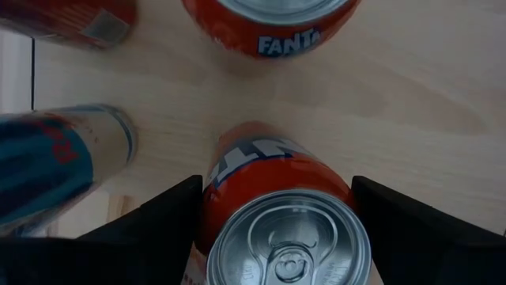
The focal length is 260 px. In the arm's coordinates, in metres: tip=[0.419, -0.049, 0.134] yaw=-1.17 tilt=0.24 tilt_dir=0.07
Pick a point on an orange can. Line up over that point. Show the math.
Orange can: at (277, 214)
Going straight down, the gripper lands at: (278, 189)
Gap right in the picture: about -0.006 m
Gap up in the picture: about 0.001 m
Picture right, in the arm's axes = (cos(yaw), sin(yaw)) = (cos(-1.17), sin(-1.17)) = (0.390, -0.921)
Picture up, in the arm's axes = (-sin(yaw), cos(yaw)) = (0.921, 0.390)
Move = gap right * picture right + gap up * picture up = -0.006 * (0.390, -0.921) + 0.001 * (0.921, 0.390) = (-0.001, 0.006) m
New position = tip + move = (0.419, -0.049) + (-0.001, 0.006) = (0.418, -0.043) m
Length of the move = sqrt((-0.001)^2 + 0.006^2) = 0.006 m
Lined up to begin with (within 0.02 m)? 0.006 < 0.02, so yes
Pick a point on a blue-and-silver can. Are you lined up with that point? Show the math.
Blue-and-silver can: at (55, 167)
Going straight down, the gripper lands at: (278, 189)
Gap right in the picture: about -0.093 m
Gap up in the picture: about 0.010 m
Picture right, in the arm's axes = (cos(yaw), sin(yaw)) = (cos(-1.17), sin(-1.17)) = (0.390, -0.921)
Picture up, in the arm's axes = (-sin(yaw), cos(yaw)) = (0.921, 0.390)
Move = gap right * picture right + gap up * picture up = -0.093 * (0.390, -0.921) + 0.010 * (0.921, 0.390) = (-0.027, 0.090) m
New position = tip + move = (0.419, -0.049) + (-0.027, 0.090) = (0.392, 0.041) m
Length of the move = sqrt((-0.027)^2 + 0.090^2) = 0.094 m
Lined up (within 0.02 m)? 0.094 >= 0.02, so no
